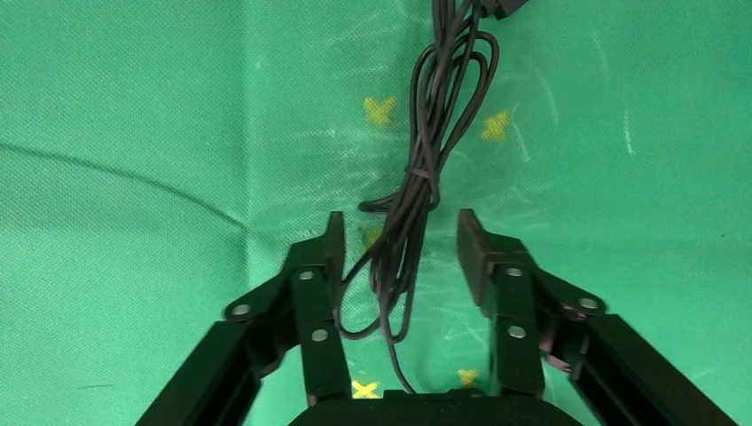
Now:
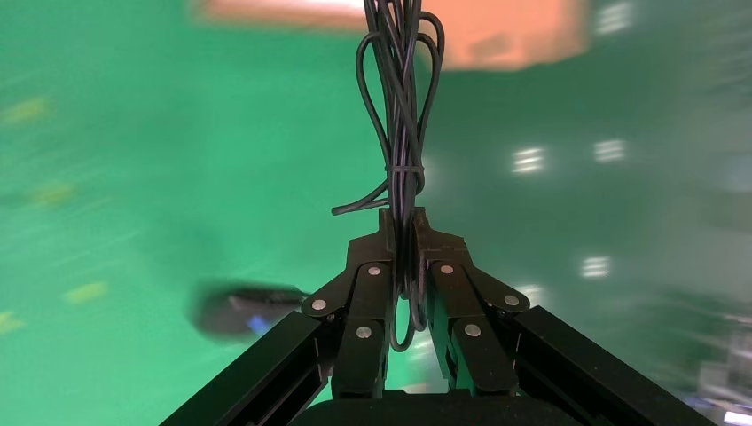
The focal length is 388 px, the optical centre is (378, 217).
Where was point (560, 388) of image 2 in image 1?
on the gripper
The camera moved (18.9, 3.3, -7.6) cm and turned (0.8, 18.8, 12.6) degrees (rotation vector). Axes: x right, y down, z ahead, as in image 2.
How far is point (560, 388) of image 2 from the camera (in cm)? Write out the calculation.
Same point in image 1: it moves with the camera, so can't triangulate
Depth ~ 8.7 cm
